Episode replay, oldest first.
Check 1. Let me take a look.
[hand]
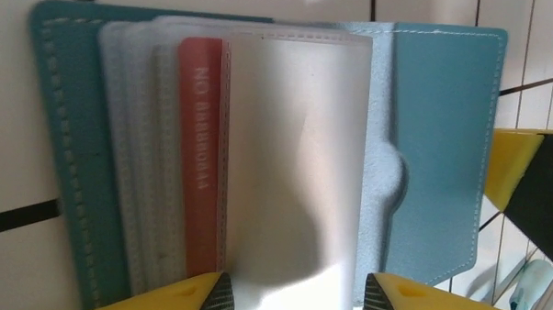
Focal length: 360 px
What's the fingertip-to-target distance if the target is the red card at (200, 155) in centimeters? That's about 4.2 centimeters.
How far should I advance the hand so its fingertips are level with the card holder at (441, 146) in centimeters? It's 5.1 centimeters.
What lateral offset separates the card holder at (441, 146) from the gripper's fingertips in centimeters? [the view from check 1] Should be 5.2 centimeters to the right.
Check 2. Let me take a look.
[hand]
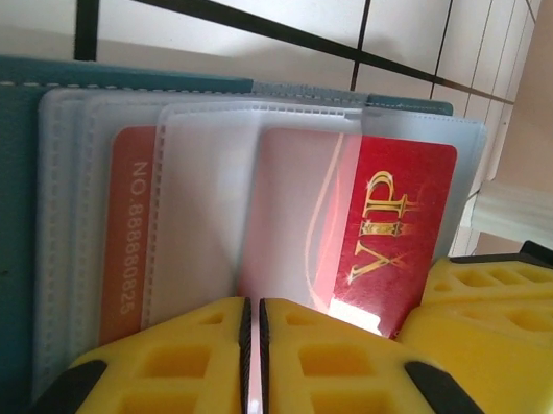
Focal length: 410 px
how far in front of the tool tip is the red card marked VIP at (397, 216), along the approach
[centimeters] 1.8 centimeters more.
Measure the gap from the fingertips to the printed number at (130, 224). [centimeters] Estimated at 4.3 centimeters.
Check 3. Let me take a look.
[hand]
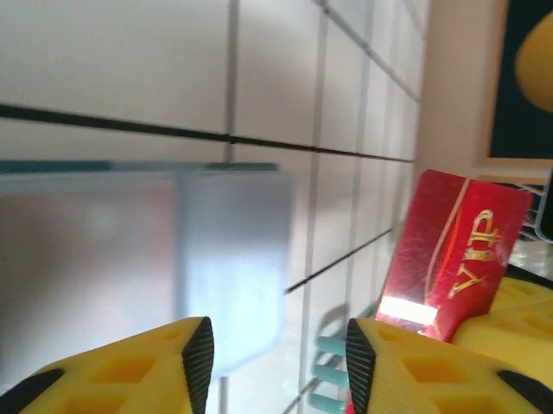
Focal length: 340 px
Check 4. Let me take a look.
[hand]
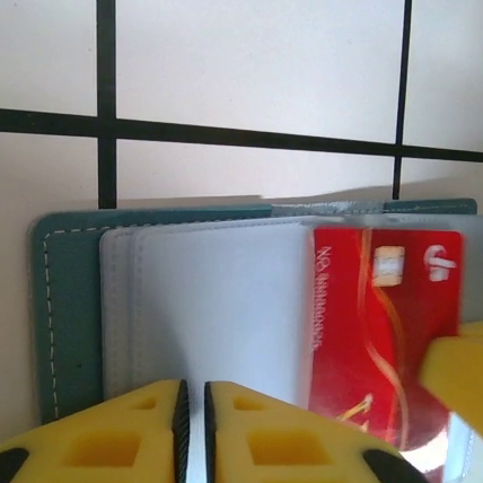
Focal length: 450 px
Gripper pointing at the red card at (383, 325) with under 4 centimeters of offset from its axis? no
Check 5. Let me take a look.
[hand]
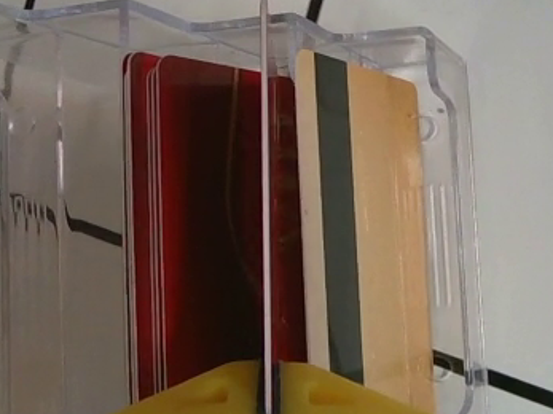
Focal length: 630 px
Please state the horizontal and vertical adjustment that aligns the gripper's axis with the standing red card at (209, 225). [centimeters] Adjust 1.1 centimeters to the left and 1.2 centimeters up.
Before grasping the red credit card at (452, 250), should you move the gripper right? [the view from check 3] yes
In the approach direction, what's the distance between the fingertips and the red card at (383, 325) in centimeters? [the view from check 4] Approximately 3.2 centimeters.
